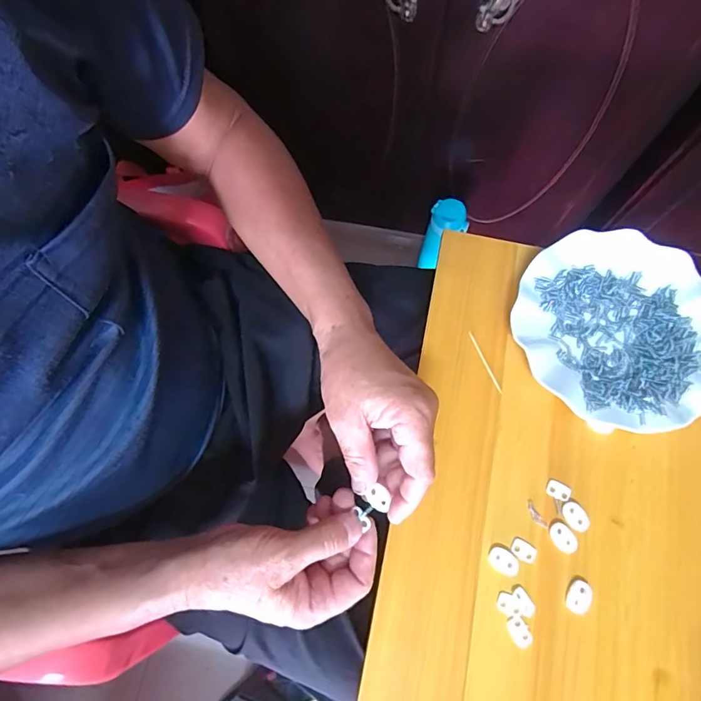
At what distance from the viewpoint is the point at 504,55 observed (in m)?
0.557

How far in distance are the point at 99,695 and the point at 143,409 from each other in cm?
76.9

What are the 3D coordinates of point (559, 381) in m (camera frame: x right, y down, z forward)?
(0.180, 0.027, 0.369)

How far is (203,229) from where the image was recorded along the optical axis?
46.1 centimetres

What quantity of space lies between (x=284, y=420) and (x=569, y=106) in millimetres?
573

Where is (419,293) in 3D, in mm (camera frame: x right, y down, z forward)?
(76, -63, 475)

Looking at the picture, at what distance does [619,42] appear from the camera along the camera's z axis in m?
0.499

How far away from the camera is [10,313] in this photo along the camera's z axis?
217 millimetres

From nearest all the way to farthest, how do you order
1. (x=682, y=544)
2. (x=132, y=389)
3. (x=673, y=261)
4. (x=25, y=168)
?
(x=25, y=168) → (x=132, y=389) → (x=682, y=544) → (x=673, y=261)

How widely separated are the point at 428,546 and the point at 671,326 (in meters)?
0.293

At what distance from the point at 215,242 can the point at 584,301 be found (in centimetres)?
38.3

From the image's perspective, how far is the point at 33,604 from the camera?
27.8 centimetres

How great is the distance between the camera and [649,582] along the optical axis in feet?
1.101

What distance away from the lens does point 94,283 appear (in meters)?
0.261

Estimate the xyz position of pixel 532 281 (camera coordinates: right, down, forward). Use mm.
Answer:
(168, -64, 395)

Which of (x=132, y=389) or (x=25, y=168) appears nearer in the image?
(x=25, y=168)

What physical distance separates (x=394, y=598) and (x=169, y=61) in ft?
1.349

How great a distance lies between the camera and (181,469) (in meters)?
0.399

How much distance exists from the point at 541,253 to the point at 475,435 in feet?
0.585

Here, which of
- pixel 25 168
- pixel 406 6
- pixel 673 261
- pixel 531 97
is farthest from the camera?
pixel 531 97

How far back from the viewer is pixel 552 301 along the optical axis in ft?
1.293

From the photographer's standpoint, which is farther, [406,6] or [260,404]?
[406,6]

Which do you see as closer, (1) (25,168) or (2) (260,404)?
(1) (25,168)
